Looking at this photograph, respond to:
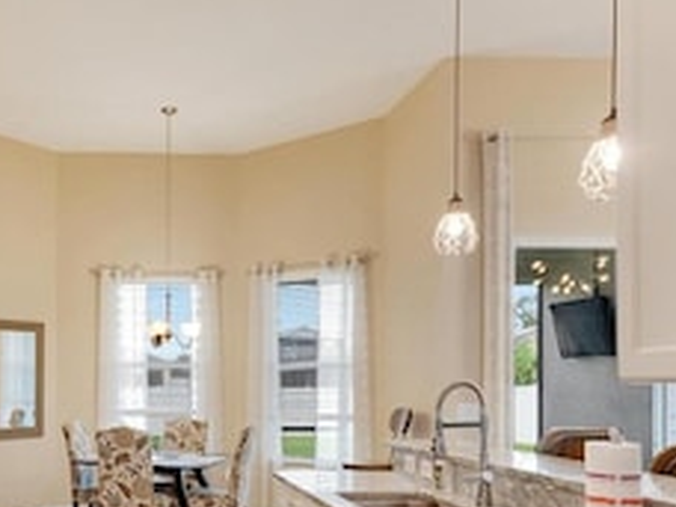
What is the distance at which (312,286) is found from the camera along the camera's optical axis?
725 centimetres

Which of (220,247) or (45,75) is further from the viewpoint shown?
(220,247)

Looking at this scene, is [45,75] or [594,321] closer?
[45,75]

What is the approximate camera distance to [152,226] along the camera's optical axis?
7388 mm

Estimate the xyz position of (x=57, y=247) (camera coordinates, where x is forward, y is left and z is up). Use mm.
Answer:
(7050, 2773, 76)

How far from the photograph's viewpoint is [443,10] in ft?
17.4

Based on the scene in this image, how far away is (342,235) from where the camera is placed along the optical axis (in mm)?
7082

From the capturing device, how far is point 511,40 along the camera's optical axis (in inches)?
230

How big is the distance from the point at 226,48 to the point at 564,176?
8.49 feet

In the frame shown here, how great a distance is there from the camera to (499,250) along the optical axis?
594cm

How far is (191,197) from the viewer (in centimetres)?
757

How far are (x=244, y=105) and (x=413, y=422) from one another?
293cm

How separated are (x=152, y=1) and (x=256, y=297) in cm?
321

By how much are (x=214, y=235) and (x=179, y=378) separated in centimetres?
147

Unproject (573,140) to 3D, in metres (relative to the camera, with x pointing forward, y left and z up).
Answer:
(6.23, -1.54, 0.73)

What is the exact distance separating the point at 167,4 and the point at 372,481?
3.11 metres

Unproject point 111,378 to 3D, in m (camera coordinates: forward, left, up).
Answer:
(6.97, 2.23, -1.21)

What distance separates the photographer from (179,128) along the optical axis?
6.94m

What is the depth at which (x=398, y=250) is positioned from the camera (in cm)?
648

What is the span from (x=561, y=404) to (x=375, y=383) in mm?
1669
